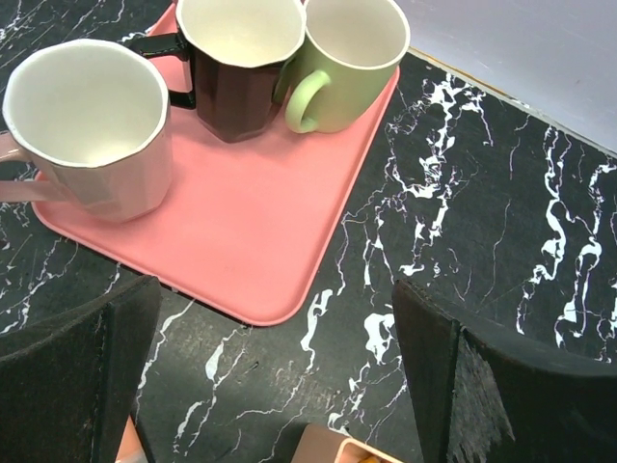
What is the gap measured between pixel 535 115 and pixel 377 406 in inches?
13.85

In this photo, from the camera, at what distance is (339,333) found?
0.33 meters

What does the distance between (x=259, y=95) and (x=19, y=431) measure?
0.26 meters

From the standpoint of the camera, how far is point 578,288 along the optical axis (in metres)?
0.40

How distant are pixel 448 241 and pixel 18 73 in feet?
1.11

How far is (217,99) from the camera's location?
291mm

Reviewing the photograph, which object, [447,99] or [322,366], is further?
[447,99]

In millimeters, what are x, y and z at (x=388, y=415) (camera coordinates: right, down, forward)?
(61, 140, 318)

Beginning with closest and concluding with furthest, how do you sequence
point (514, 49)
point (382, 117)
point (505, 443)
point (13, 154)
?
point (505, 443)
point (13, 154)
point (382, 117)
point (514, 49)

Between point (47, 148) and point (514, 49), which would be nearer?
point (47, 148)

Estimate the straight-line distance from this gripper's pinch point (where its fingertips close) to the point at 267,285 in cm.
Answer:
18.0

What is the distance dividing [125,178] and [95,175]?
1.9 cm

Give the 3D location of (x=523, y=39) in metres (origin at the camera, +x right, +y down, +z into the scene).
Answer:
(0.212, -0.190, 0.419)

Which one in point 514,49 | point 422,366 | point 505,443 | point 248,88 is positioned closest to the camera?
point 505,443

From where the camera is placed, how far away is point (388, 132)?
1.328ft

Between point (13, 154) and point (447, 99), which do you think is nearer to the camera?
point (13, 154)

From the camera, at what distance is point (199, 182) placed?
340 millimetres

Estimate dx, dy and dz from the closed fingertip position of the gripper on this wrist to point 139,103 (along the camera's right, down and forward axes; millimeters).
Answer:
(-87, -94, 94)

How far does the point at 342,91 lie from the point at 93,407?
27.0cm

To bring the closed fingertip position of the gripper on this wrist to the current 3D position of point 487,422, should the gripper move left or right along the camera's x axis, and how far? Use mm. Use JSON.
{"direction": "right", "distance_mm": 46}

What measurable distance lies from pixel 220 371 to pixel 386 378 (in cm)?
12.8

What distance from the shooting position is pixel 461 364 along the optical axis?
0.09 metres

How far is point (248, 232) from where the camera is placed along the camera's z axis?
336mm

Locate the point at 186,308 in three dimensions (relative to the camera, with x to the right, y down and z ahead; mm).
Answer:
(-91, 57, 309)

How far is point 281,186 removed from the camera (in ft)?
1.17

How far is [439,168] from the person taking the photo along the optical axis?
405mm

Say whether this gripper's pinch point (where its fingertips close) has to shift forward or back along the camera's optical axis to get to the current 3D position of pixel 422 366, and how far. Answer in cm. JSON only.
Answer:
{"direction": "back", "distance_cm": 3.3}
